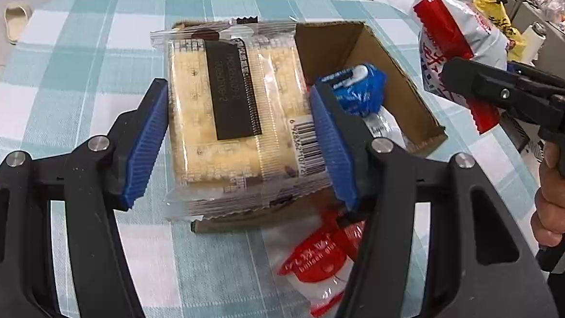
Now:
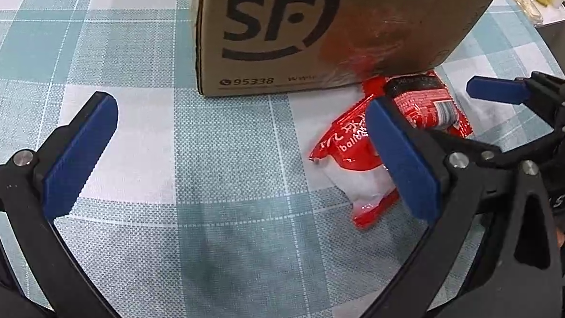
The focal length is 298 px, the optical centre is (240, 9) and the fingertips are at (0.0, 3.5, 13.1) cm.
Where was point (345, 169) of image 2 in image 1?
[304, 282]
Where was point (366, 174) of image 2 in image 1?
[319, 284]
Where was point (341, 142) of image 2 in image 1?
[300, 265]
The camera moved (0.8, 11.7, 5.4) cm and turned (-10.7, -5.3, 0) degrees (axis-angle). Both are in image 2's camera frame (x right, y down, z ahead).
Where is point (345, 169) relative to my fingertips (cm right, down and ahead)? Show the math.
Match in image 1: (304, 282)
Lens distortion: too large to triangulate
Depth by eye ≈ 18.5 cm
Right of the camera ≈ 7.7 cm
Down from the camera ≈ 11.7 cm
From the fingertips = (right, down, depth) - fingertips = (7.7, 11.7, 18.5) - (0.0, 3.5, 13.1) = (7.7, 8.2, 5.4) cm
Between the fingers? no
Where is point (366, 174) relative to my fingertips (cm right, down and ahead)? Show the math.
Match in image 1: (319, 284)
Lens distortion: too large to triangulate
Depth by eye ≈ 17.5 cm
Right of the camera ≈ 9.0 cm
Down from the camera ≈ 11.8 cm
From the fingertips = (right, down, depth) - fingertips = (9.0, 11.8, 17.5) - (0.0, 3.5, 13.1) = (9.0, 8.3, 4.4) cm
Between the fingers? no
